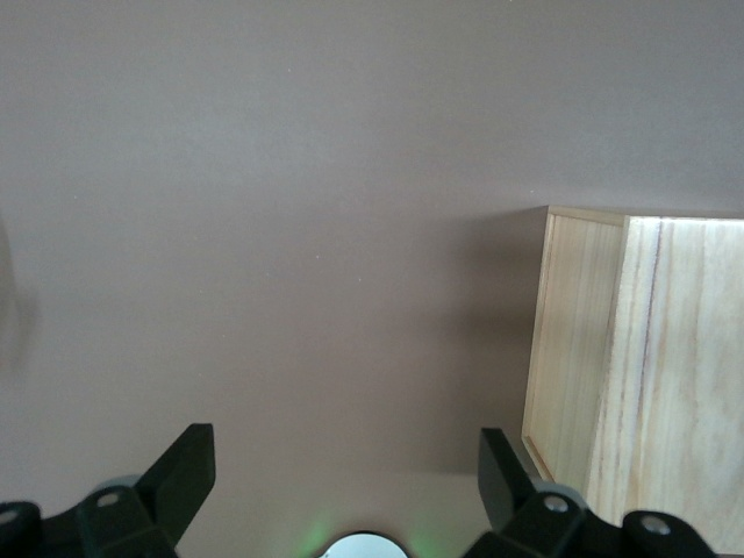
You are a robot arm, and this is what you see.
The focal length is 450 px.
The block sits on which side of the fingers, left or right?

right

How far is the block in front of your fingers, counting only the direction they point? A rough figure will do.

around 266 millimetres

